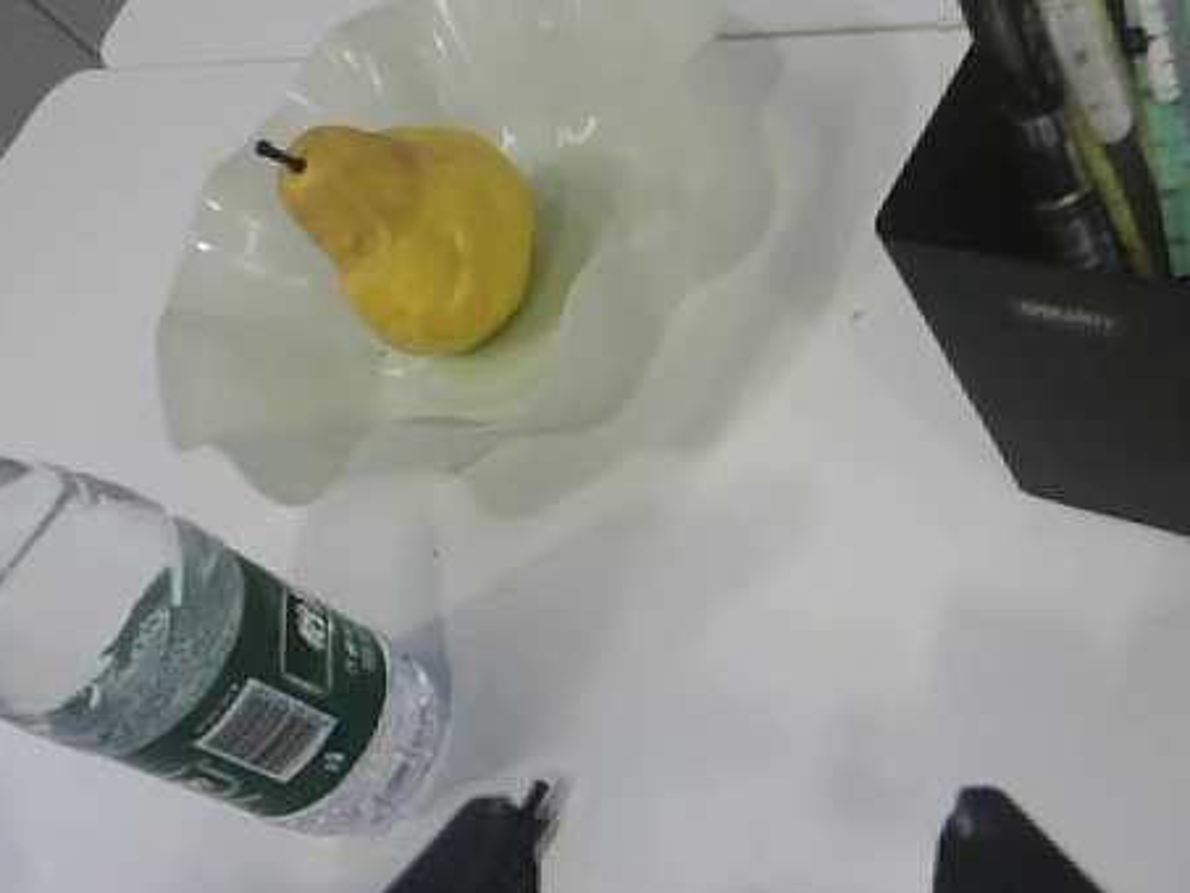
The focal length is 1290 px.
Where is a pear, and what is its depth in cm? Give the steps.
Pixel: (424, 232)
Edge pixels: (405, 127), (405, 353)
Size in pixels = 353 - 127 = 226 px
Real size ≈ 7.1 cm
Depth = focal length × real size / size in pixels = 1290 × 7.1 / 226 = 40.5 cm
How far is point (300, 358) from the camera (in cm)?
46.3
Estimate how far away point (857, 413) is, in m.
0.361
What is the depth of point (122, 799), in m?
0.438
